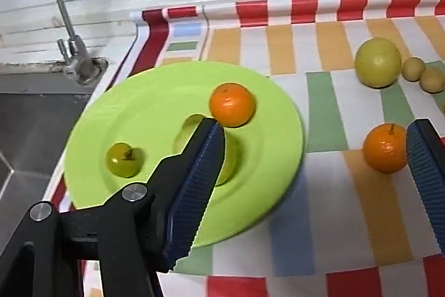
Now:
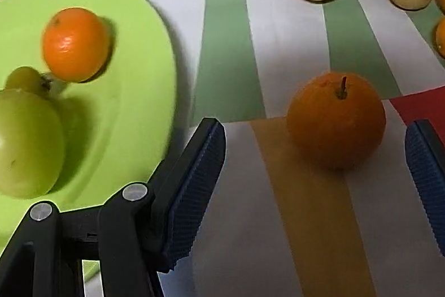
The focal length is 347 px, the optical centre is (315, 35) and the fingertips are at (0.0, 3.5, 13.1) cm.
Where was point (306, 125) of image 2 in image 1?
[372, 151]
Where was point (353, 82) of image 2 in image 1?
[397, 127]
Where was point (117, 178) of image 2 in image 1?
[267, 183]
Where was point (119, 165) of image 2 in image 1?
[268, 176]
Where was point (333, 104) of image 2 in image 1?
[386, 137]
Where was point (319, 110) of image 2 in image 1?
[379, 142]
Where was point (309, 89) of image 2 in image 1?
[373, 131]
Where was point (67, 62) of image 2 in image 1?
[230, 114]
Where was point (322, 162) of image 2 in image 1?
[378, 169]
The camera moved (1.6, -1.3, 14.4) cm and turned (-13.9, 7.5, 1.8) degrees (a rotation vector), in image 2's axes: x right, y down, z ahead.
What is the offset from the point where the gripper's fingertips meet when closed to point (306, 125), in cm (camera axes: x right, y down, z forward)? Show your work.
Match in image 1: (372, 151)
Lens distortion: too large to triangulate
Depth by eye ≈ 13.1 cm
Right of the camera = (x - centre x) · depth / focal length = (306 - 315) · 13.1 / 347 = -0.3 cm
Down from the camera = (y - centre y) · depth / focal length = (125 - 35) · 13.1 / 347 = 3.4 cm
From the fingertips = (right, down, depth) - fingertips = (-0.3, 3.4, 13.1) - (0.0, 3.5, 13.1) = (-0.3, -0.1, 0.0) cm
Would the fingertips close on that exact spot? yes
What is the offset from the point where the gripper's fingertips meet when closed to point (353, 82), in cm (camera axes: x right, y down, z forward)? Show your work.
Match in image 1: (397, 127)
Lens distortion: too large to triangulate
Depth by eye ≈ 13.8 cm
Right of the camera = (x - centre x) · depth / focal length = (353 - 315) · 13.8 / 347 = 1.5 cm
Down from the camera = (y - centre y) · depth / focal length = (82 - 35) · 13.8 / 347 = 1.9 cm
From the fingertips = (right, down, depth) - fingertips = (1.5, 1.9, 13.8) - (0.0, 3.5, 13.1) = (1.5, -1.6, 0.7) cm
Would the fingertips close on that exact spot? maybe
